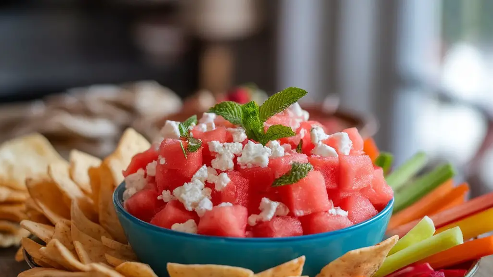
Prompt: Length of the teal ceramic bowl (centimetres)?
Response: About 15.3 cm

